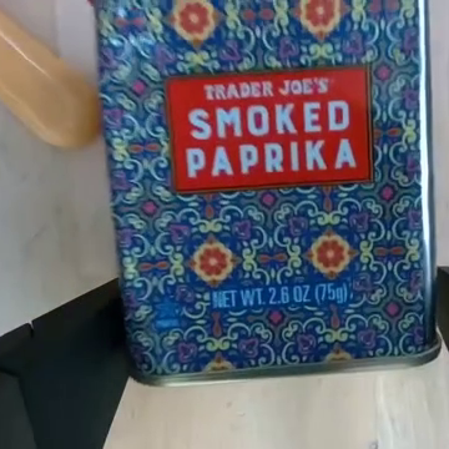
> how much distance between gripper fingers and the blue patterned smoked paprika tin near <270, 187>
Around 4.3 centimetres.
